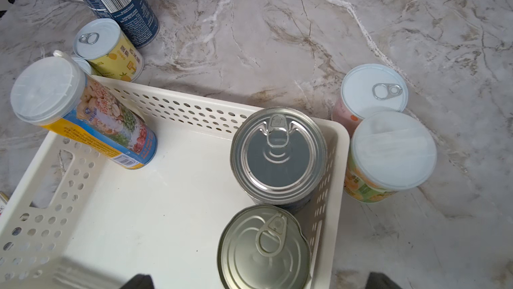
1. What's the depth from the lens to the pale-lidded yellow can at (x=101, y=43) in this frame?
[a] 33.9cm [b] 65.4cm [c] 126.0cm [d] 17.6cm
[a] 33.9cm
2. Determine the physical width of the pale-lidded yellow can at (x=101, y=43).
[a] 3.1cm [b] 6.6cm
[b] 6.6cm
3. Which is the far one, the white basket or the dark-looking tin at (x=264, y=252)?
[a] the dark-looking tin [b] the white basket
[b] the white basket
